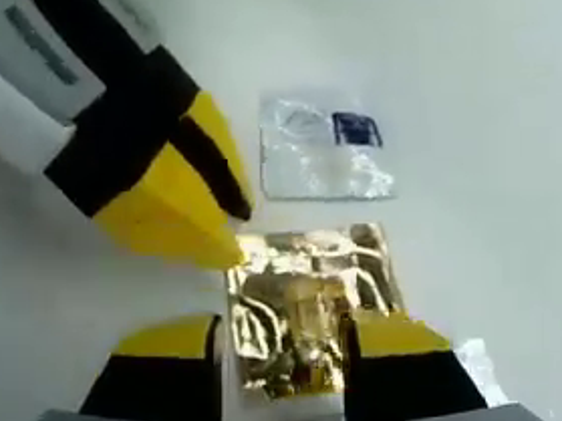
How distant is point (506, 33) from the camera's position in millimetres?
259

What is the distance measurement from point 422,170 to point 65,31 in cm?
16.0

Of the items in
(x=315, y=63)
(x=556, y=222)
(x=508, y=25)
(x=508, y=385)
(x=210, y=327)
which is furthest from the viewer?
(x=508, y=25)

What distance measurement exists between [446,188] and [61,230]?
0.553 ft

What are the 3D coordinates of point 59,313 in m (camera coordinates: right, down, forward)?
(-0.082, 0.042, 0.143)

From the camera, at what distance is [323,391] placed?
0.140 meters

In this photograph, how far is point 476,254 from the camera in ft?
0.565

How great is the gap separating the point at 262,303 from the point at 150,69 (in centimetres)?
9.1

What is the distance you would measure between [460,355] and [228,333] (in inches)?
3.43

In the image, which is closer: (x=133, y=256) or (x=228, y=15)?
(x=133, y=256)

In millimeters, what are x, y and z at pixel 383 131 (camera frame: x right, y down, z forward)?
(50, -37, 200)

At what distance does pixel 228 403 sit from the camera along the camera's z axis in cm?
13.6

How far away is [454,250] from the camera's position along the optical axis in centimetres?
17.2

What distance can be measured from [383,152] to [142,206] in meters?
0.124

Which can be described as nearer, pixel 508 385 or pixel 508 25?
pixel 508 385

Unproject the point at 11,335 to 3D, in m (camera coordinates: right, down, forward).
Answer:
(-0.101, 0.052, 0.135)

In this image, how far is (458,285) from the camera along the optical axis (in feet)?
0.540

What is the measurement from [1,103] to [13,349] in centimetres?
10.1

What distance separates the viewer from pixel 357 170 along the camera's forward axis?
18.8 cm

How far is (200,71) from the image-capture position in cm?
20.8

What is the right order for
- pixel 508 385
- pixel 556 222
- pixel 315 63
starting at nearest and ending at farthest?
1. pixel 508 385
2. pixel 556 222
3. pixel 315 63

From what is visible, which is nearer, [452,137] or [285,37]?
[452,137]

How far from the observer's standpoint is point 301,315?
153 mm
